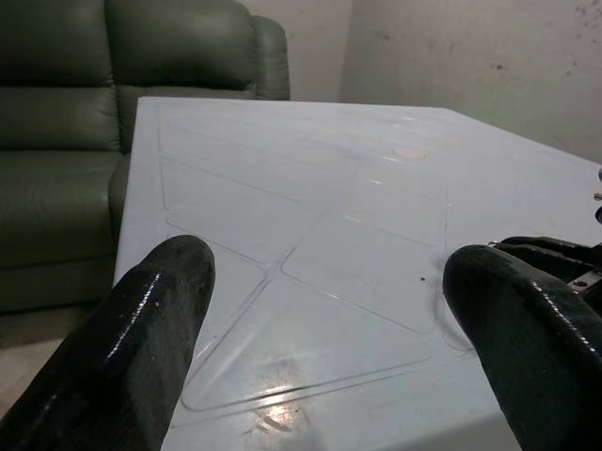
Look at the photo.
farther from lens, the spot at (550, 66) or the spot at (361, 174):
The spot at (550, 66)
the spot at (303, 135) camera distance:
61 cm
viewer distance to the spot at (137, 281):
7 cm
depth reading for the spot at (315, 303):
24 cm
